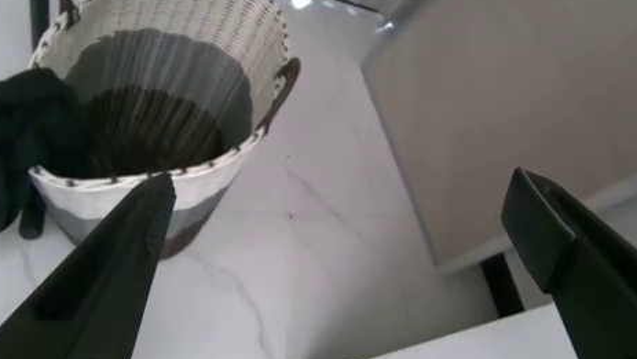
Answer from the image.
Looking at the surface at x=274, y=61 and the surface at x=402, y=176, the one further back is the surface at x=402, y=176.
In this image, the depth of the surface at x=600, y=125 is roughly 995 mm.
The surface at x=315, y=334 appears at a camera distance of 1019 mm.
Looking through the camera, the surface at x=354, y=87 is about 1532 mm away.
